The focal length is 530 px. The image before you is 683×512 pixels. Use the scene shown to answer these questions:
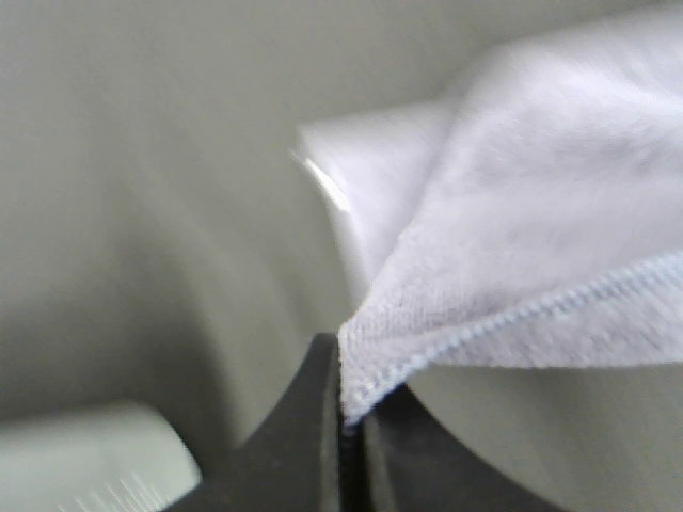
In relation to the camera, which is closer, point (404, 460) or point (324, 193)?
point (404, 460)

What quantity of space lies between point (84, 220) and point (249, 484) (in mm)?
340

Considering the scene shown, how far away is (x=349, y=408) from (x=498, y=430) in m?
0.228

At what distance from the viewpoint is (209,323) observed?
0.335 metres

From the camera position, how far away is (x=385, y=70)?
313 millimetres

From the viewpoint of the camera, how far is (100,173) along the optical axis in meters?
0.361

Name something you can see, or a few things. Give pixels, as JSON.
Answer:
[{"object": "towel", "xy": [534, 245]}]

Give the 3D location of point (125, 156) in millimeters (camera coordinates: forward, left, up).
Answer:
(357, 144, 52)

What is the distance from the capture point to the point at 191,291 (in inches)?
13.36

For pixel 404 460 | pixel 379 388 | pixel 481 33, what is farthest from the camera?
pixel 481 33

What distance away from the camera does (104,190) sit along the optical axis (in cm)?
35.9

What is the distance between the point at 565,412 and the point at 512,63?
187mm

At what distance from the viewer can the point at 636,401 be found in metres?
0.268

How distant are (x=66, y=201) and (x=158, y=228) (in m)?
0.073

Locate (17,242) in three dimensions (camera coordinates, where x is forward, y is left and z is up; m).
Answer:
(0.371, 0.225, -0.007)

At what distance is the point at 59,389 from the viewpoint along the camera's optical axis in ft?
1.175

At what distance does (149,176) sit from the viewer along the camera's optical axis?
0.352 metres

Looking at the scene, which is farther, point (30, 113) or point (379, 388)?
point (30, 113)
